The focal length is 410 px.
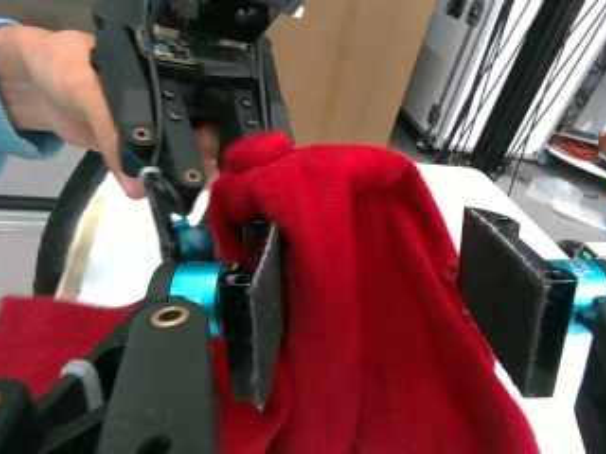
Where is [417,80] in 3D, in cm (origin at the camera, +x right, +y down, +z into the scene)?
(64.3, -82.1, 225.3)

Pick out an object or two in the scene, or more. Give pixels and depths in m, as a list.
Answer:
- cloth [368, 313]: 0.125 m

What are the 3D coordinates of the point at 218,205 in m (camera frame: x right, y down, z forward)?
(-0.024, -0.006, 0.123)

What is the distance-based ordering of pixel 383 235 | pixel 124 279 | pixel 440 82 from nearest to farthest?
pixel 383 235 < pixel 124 279 < pixel 440 82

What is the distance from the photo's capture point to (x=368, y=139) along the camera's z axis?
203.8 cm

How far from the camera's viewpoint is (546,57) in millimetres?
1191

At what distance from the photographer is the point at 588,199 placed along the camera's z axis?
2.320m

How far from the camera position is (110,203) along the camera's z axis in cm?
42.3

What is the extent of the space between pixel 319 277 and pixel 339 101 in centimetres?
189.5

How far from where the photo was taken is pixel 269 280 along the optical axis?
0.270ft

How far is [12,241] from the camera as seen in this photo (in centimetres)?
128.2

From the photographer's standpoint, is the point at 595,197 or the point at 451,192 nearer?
the point at 451,192

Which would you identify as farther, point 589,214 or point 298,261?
point 589,214

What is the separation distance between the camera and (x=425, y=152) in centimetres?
218.9

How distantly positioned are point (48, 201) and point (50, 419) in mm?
1447

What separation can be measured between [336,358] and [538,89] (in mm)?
1441

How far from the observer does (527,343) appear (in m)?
0.073

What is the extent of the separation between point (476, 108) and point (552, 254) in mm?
861
